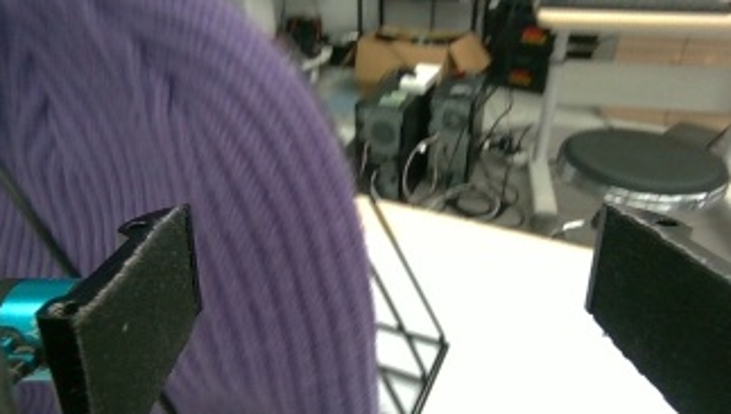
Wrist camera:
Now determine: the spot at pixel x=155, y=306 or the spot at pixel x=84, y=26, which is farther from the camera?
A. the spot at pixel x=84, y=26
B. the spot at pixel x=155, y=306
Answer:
A
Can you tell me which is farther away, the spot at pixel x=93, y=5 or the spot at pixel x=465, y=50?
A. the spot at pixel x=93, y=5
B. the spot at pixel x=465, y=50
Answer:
B
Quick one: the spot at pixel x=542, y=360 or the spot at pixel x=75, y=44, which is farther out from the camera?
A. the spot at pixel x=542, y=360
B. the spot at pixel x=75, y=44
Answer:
A
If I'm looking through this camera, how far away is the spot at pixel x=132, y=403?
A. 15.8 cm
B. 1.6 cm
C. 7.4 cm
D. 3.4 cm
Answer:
C
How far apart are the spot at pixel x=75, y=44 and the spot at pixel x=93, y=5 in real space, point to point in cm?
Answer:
1.2 cm
